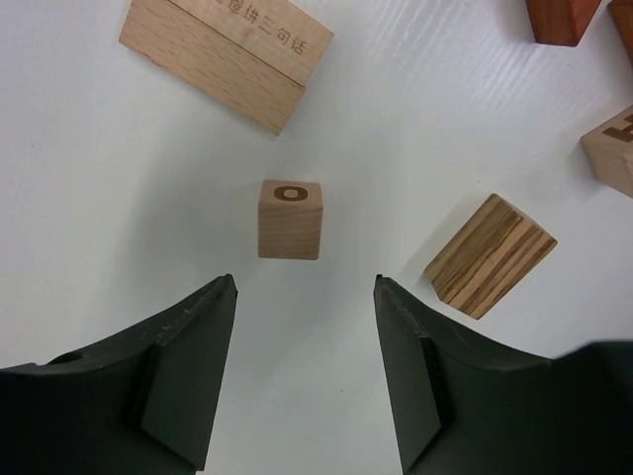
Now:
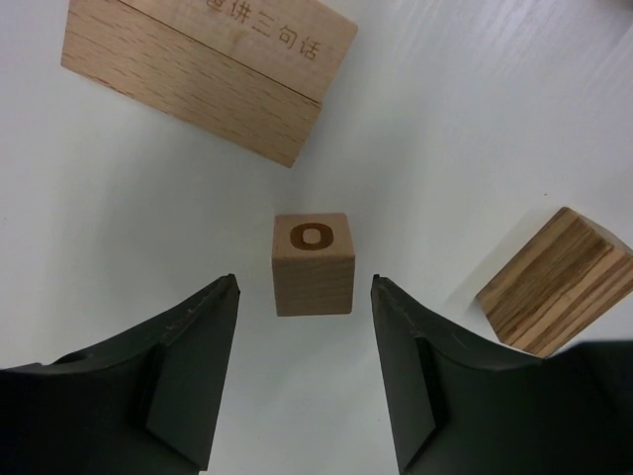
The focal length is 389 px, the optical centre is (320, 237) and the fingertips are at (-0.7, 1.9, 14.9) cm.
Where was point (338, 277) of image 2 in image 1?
[308, 225]
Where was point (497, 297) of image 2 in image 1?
[440, 266]
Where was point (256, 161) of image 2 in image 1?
[253, 132]
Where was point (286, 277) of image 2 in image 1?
[268, 221]
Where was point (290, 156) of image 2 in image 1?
[278, 126]
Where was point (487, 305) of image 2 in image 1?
[432, 274]
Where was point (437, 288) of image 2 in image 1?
[394, 258]
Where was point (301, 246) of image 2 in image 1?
[281, 198]
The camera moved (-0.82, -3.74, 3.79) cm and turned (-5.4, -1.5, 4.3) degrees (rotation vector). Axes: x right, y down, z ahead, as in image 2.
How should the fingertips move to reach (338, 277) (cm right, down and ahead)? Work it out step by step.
In image 1: (308, 225)
Lens distortion: small
Without the rotation = (308, 225) rotated by (5.4, 1.5, -4.3) degrees = (316, 189)
Disparity in y = 189 - 277 = -88 px
Pixels from centre = 189 - 237 = -48 px
Depth = (focal length * move down - pixels from centre * move ahead) / disparity = (389 * (-3.74) - (-48) * 3.79) / (-88) = (-1454.86 - (-181.92)) / (-88) = -1272.94 / (-88) = 14.5 cm
Right of the camera = (x - centre x) * depth / focal length = (338 - 320) * 14.5 / 389 = 0.7 cm
Down from the camera = (y - centre y) * depth / focal length = (277 - 237) * 14.5 / 389 = 1.5 cm
From the fingertips = (right, down, depth) - fingertips = (0.7, 1.5, 14.5) - (-0.7, 1.9, 14.9) = (1.4, -0.4, -0.4) cm
Is that point where the fingertips would close? yes
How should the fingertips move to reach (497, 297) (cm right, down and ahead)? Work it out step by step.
In image 1: (440, 266)
Lens distortion: small
Without the rotation = (440, 266) rotated by (5.4, 1.5, -4.3) degrees = (452, 220)
Disparity in y = 220 - 297 = -77 px
Pixels from centre = 220 - 237 = -17 px
Depth = (focal length * move down - pixels from centre * move ahead) / disparity = (389 * (-3.74) - (-17) * 3.79) / (-77) = (-1454.86 - (-64.43)) / (-77) = -1390.43 / (-77) = 18.1 cm
Right of the camera = (x - centre x) * depth / focal length = (497 - 320) * 18.1 / 389 = 8.2 cm
Down from the camera = (y - centre y) * depth / focal length = (297 - 237) * 18.1 / 389 = 2.8 cm
From the fingertips = (right, down, depth) - fingertips = (8.2, 2.8, 18.1) - (-0.7, 1.9, 14.9) = (8.9, 0.9, 3.2) cm
Is that point where the fingertips would close? no
